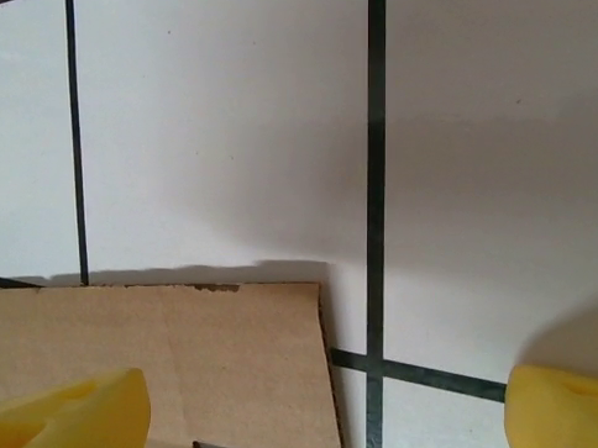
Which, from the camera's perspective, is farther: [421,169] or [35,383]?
[35,383]

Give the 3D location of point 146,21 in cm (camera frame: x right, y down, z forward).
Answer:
(-4.1, -5.5, 13.1)

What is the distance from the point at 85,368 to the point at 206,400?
0.167 ft

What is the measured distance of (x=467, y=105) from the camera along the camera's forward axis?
9.0 centimetres

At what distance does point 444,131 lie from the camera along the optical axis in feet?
0.305

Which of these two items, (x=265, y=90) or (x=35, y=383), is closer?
(x=265, y=90)

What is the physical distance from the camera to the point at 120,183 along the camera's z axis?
0.472 ft

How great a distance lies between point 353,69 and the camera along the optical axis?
0.101 meters

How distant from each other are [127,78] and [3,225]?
0.084 m

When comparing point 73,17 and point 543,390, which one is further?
point 73,17

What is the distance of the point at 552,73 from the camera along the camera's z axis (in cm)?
8.2

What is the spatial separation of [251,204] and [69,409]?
60 millimetres

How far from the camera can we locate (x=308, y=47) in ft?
0.349

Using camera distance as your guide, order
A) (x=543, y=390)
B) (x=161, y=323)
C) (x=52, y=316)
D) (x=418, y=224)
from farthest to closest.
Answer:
(x=52, y=316) → (x=161, y=323) → (x=418, y=224) → (x=543, y=390)

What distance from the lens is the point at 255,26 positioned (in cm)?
11.3

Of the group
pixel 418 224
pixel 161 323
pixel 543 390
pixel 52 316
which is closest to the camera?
pixel 543 390

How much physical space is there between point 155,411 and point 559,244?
0.394ft

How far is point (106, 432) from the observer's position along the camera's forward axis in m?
0.080

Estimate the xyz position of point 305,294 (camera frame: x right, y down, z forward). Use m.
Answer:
(0.002, 0.016, 0.114)

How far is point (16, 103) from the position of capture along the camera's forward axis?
0.167 metres

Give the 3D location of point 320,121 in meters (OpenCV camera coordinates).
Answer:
(0.005, -0.023, 0.107)

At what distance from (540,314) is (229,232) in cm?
7.3

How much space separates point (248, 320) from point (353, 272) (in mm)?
33
